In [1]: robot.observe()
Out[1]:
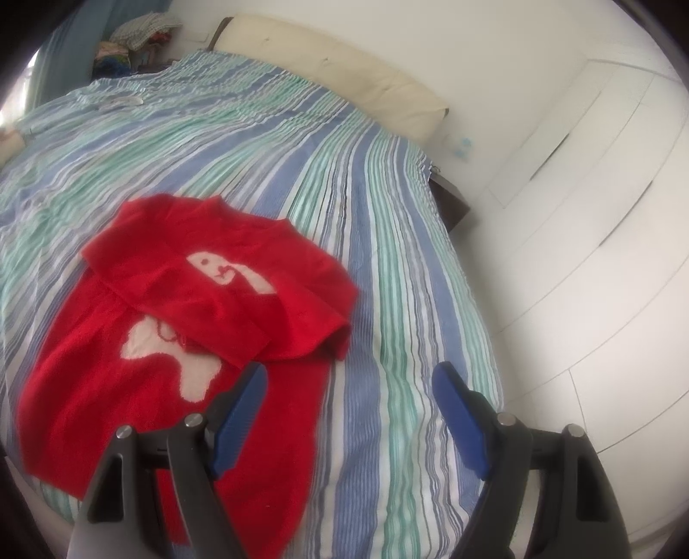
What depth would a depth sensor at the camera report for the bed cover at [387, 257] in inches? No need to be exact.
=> 21 inches.
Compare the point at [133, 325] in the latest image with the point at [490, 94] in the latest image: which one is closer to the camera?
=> The point at [133, 325] in the latest image.
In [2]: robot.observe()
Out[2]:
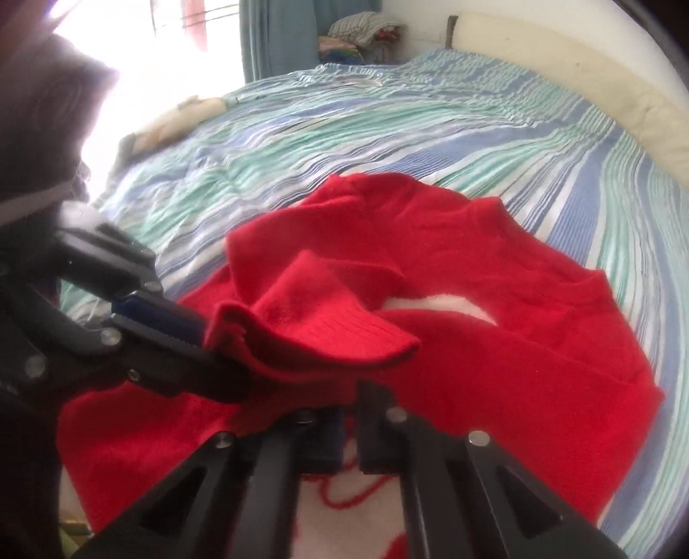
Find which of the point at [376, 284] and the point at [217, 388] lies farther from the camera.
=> The point at [376, 284].
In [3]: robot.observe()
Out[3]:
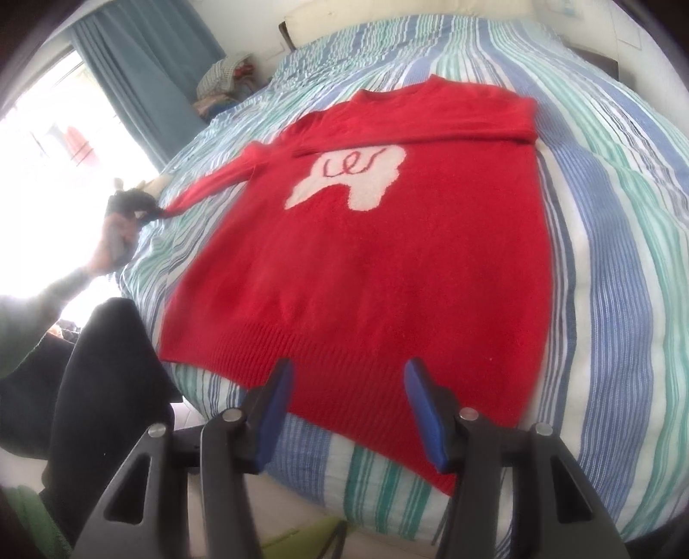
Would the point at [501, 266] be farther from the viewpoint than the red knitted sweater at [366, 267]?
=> Nope.
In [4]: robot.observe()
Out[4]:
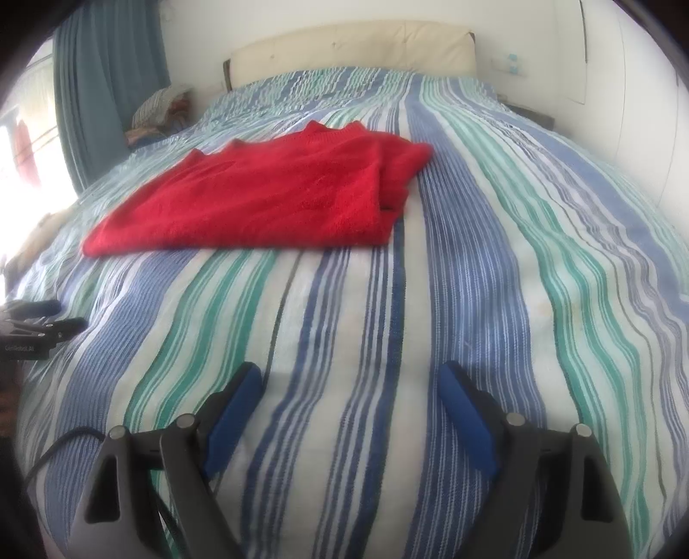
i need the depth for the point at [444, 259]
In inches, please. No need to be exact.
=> 4 inches.
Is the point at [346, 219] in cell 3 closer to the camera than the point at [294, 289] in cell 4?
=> Nope.
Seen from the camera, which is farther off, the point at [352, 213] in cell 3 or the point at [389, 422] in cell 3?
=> The point at [352, 213] in cell 3.
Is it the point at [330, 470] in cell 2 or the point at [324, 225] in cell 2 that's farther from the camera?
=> The point at [324, 225] in cell 2.
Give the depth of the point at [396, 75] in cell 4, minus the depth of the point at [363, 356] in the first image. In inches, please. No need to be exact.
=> 25 inches.
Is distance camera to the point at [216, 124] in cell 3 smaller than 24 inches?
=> Nope.
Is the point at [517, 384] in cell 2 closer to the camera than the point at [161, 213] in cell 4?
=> Yep.
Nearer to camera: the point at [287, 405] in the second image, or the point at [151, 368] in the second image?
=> The point at [151, 368] in the second image.
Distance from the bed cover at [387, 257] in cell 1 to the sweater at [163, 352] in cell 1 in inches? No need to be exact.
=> 17 inches.
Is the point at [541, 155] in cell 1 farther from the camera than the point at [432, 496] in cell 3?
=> Yep.
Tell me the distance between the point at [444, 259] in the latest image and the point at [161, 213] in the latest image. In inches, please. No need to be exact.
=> 9 inches.
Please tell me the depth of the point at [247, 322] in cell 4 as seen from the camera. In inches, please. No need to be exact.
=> 4 inches.
